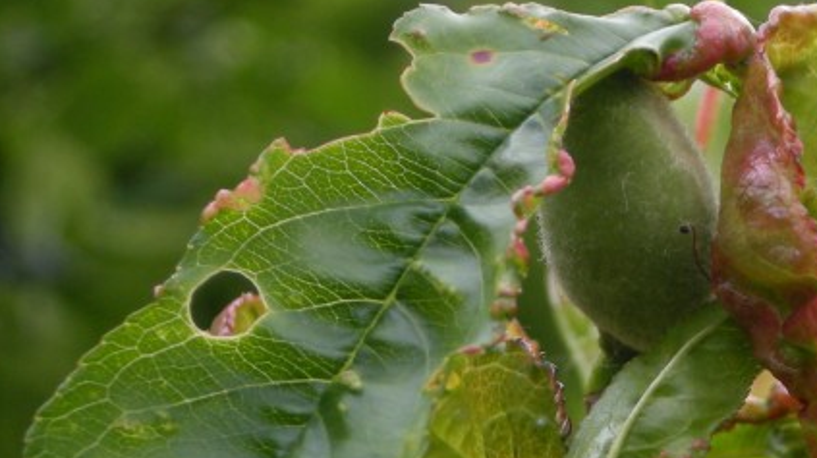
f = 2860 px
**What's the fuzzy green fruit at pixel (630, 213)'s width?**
17 millimeters.

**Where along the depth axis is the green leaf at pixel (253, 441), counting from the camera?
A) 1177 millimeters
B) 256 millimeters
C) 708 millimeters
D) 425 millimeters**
B)

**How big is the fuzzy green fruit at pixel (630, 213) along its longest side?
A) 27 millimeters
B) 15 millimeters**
A)

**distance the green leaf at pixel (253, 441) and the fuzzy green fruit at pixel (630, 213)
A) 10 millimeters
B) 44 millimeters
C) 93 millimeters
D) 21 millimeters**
B)

